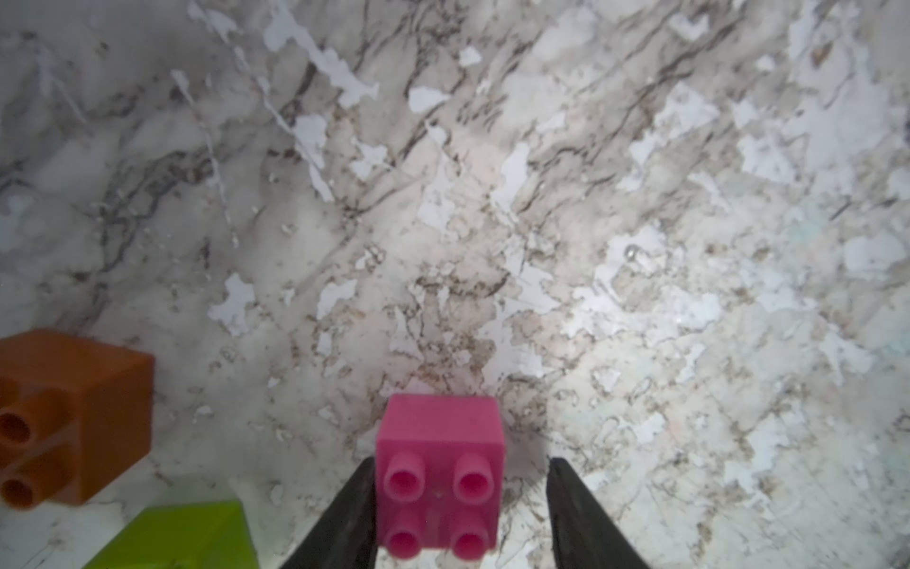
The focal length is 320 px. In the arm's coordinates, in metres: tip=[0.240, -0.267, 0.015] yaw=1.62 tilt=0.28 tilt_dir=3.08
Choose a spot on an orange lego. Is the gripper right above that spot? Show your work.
Orange lego: pixel (99, 411)
Spot straight below the gripper: (459, 470)
Offset right in the image ≈ -0.090 m
Offset up in the image ≈ 0.025 m
Image right, in the arm's axes = (cos(yaw), sin(yaw)) = (cos(1.62), sin(1.62)) = (-0.049, 0.999)
Image up, in the arm's axes = (-sin(yaw), cos(yaw)) = (-0.999, -0.049)
Move = offset right × image right + offset up × image up = -0.090 × (-0.049, 0.999) + 0.025 × (-0.999, -0.049) = (-0.021, -0.091) m
Target = tip + move = (0.240, -0.267) + (-0.021, -0.091) = (0.219, -0.358) m
Length of the move = √((-0.021)² + (-0.091)²) = 0.093 m
Lined up (within 0.02 m)? 0.093 ≥ 0.02, so no
